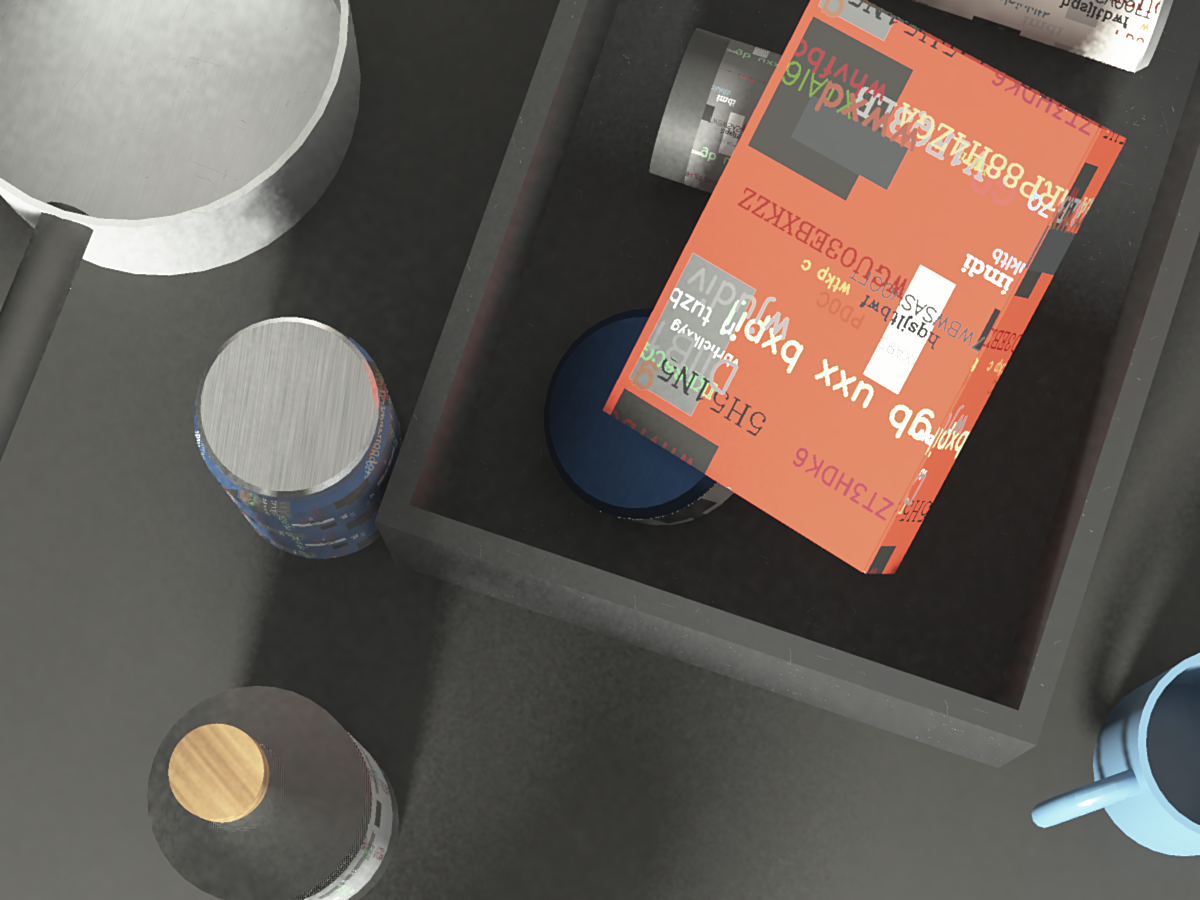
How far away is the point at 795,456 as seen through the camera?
1.227 meters

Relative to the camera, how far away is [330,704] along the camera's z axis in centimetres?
132.2

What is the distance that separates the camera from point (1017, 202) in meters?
1.190

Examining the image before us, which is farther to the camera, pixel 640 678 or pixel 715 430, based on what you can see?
pixel 640 678

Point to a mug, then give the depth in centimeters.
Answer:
[1133, 771], 122.1 centimeters

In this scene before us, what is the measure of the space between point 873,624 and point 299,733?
307 millimetres

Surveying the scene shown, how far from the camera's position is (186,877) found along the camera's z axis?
1124 mm

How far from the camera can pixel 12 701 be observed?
1323 mm

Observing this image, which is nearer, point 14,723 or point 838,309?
point 838,309

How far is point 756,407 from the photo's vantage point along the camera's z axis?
4.053 feet

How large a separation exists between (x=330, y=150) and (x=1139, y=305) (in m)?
0.332

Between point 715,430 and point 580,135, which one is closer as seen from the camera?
point 715,430

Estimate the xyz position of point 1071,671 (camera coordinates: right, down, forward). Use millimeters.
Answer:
(193, 91, 1323)

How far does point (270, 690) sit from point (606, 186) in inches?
12.52

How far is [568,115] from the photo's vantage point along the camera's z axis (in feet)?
4.322

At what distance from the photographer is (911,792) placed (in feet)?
4.315

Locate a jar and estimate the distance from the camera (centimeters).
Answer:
[299,434], 118.5 centimeters

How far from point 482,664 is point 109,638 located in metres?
0.153

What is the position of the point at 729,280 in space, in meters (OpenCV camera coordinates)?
(0.050, -0.065, 1.243)
